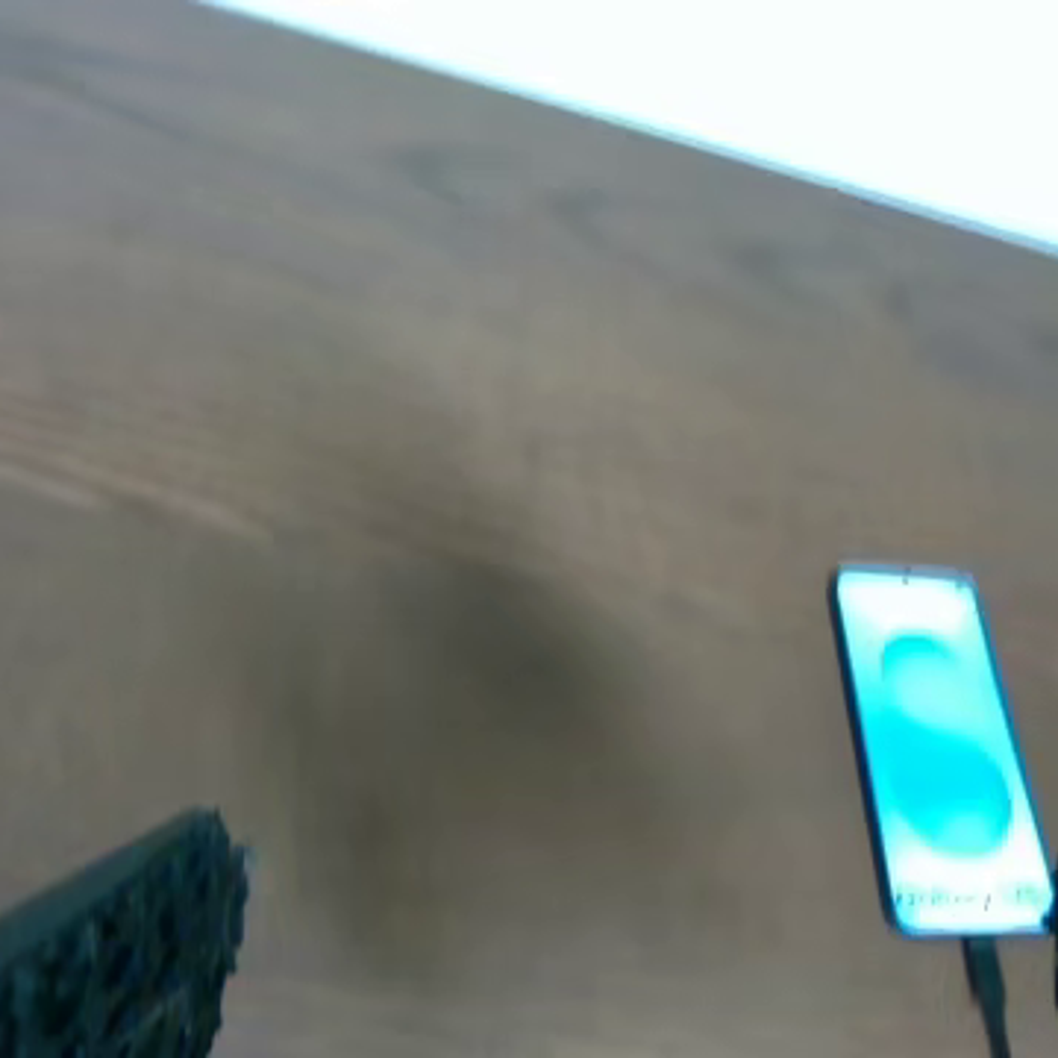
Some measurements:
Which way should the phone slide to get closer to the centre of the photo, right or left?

Left

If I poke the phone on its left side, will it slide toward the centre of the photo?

No

